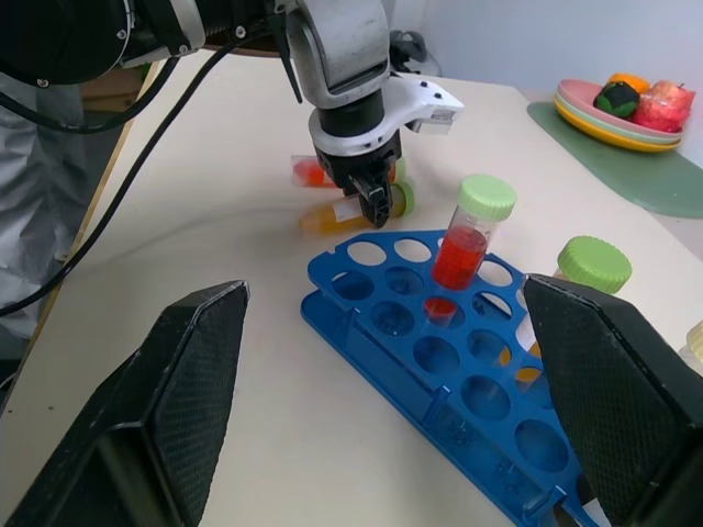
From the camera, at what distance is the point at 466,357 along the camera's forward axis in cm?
24.9

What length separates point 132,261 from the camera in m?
0.318

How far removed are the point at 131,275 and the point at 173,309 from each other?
0.262 meters

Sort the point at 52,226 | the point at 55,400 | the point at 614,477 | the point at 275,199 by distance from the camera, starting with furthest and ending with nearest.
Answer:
the point at 52,226, the point at 275,199, the point at 55,400, the point at 614,477

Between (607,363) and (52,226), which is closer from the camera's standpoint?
(607,363)

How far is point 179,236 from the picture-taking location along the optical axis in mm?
346

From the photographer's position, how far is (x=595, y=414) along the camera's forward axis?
72mm

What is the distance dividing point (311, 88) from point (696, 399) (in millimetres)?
262

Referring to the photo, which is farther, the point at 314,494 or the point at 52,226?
the point at 52,226

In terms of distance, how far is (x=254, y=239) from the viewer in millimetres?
357

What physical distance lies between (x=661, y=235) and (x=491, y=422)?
394 mm

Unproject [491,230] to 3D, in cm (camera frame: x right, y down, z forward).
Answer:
(8.8, -2.2, 25.6)

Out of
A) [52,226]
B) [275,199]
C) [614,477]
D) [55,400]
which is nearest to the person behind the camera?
[614,477]

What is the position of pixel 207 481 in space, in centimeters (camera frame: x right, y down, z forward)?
(-2.3, 3.6, 7.3)

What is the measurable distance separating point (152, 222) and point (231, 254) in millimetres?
73

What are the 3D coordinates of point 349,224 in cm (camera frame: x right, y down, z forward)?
(0.7, -3.6, 37.4)

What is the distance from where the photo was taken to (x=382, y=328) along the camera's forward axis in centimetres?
26.6

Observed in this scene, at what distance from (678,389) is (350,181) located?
29.4 cm

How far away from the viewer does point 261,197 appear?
400mm

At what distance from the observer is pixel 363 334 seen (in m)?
0.258

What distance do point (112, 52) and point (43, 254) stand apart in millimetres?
763

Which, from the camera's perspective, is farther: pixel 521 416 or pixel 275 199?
pixel 275 199

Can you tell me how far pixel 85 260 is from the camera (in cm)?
31.3
